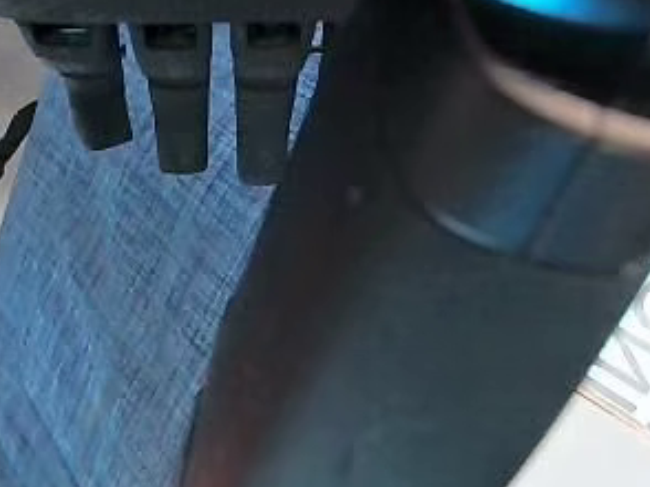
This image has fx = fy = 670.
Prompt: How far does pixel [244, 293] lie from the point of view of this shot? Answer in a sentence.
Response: From where the picture was taken, pixel [244, 293] is about 2.6 inches away.

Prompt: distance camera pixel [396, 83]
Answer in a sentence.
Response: The camera sees pixel [396, 83] at a depth of 2.0 inches.

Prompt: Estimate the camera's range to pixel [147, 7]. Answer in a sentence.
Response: Seen from the camera, pixel [147, 7] lies at a depth of 2.7 inches.

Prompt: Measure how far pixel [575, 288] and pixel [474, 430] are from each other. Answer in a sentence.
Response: Pixel [575, 288] and pixel [474, 430] sit about 0.6 inches from each other.

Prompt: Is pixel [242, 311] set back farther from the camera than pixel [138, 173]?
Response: no

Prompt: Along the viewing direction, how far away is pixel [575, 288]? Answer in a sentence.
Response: Pixel [575, 288] has a depth from the camera of 2.1 inches.

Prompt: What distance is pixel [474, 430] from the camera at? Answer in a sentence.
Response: From the lens, pixel [474, 430] is about 2.4 inches away.

